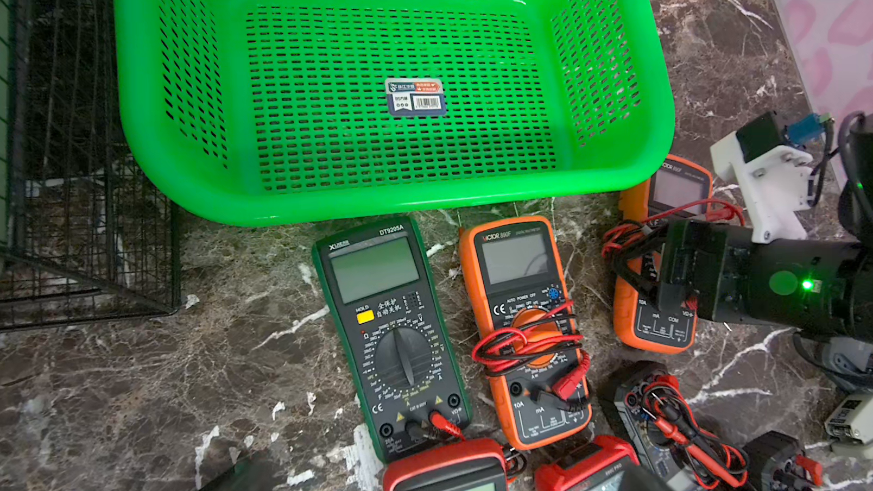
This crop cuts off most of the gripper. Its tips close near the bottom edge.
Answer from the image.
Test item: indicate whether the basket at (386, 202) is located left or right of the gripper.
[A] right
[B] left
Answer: B
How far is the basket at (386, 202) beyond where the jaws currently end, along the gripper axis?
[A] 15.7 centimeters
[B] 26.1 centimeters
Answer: A
